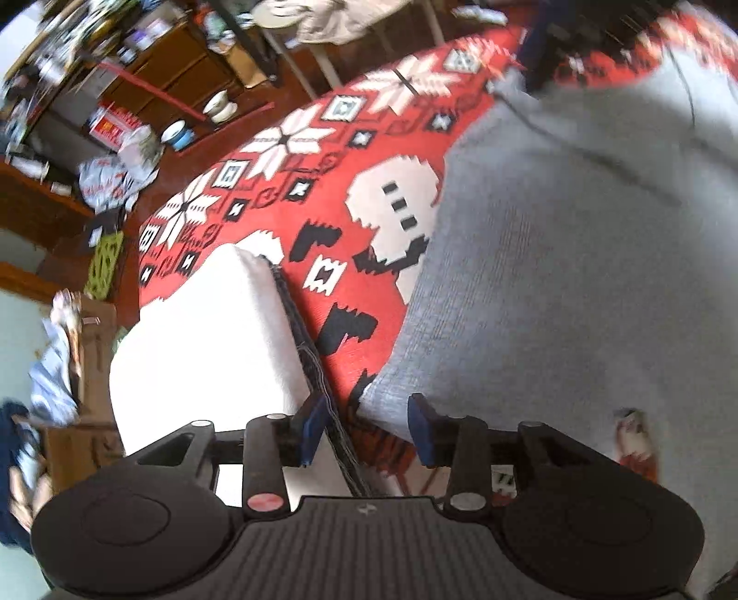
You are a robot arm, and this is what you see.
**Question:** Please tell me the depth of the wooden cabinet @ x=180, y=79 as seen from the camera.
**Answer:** Its depth is about 1034 mm.

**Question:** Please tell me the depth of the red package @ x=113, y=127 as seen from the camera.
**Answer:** Its depth is about 1160 mm.

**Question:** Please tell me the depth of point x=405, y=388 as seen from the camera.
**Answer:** Its depth is about 192 mm.

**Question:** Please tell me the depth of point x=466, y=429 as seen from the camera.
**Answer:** Its depth is about 98 mm.

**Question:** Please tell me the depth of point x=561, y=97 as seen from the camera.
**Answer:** Its depth is about 194 mm.

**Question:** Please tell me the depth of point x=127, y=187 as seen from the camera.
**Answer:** Its depth is about 1366 mm.

